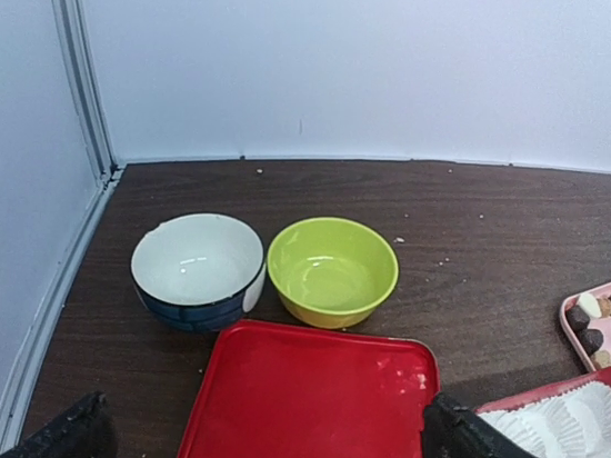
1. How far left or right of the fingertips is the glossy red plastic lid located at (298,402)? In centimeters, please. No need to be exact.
2 to the right
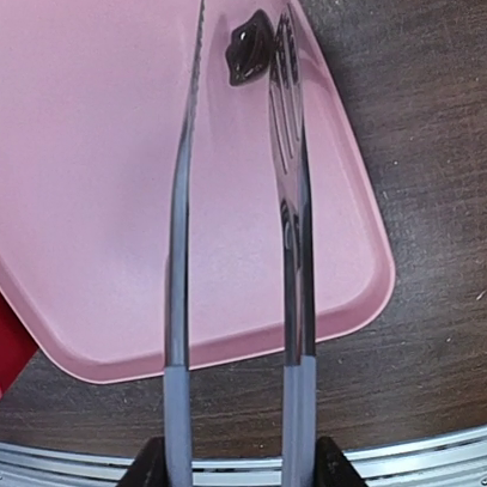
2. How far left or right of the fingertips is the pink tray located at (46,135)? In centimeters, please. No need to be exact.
10 to the left
